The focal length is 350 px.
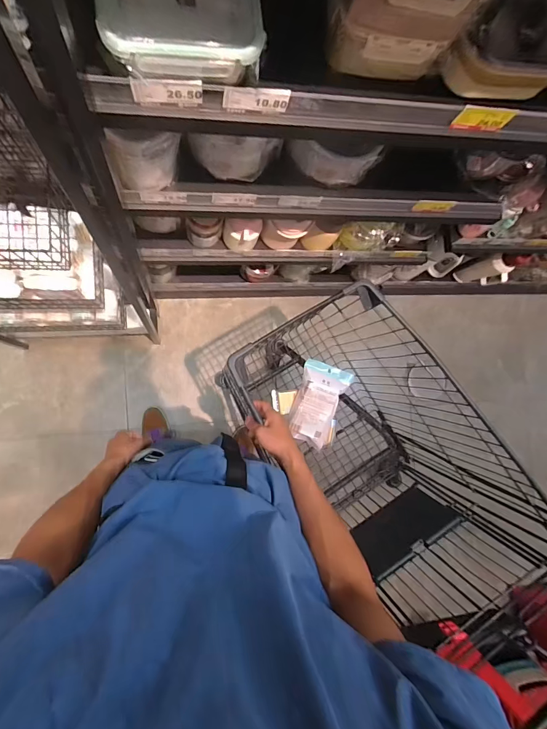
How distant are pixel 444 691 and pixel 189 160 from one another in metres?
0.874

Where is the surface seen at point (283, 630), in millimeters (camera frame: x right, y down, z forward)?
(8, 214, 269)

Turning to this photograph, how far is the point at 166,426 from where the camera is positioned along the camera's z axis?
4.122 feet

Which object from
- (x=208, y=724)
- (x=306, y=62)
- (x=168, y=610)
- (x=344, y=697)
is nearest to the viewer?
(x=208, y=724)

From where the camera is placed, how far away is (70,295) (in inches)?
25.67

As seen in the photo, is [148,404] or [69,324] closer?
[69,324]

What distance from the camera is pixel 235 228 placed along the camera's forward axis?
3.007ft

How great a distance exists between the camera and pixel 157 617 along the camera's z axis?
10.35 inches

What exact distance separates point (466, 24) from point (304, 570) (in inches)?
28.18

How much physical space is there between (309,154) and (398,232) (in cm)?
37.9

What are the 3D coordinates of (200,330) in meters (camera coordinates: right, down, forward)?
(-0.289, -0.126, 1.370)

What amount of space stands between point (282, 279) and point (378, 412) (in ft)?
1.884

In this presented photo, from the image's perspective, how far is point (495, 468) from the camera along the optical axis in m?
0.776

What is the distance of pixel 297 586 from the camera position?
372mm

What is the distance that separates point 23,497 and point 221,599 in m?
1.204

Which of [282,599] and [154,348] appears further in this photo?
[154,348]

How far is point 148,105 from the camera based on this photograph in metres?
0.496

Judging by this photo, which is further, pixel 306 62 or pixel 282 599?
pixel 306 62

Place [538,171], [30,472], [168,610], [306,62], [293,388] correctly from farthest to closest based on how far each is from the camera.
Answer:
1. [30,472]
2. [293,388]
3. [538,171]
4. [306,62]
5. [168,610]

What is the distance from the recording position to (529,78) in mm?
584

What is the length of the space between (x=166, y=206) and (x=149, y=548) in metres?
0.653

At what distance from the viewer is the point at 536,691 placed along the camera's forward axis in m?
1.211

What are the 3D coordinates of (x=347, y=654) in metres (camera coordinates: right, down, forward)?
(0.060, 0.239, 0.279)
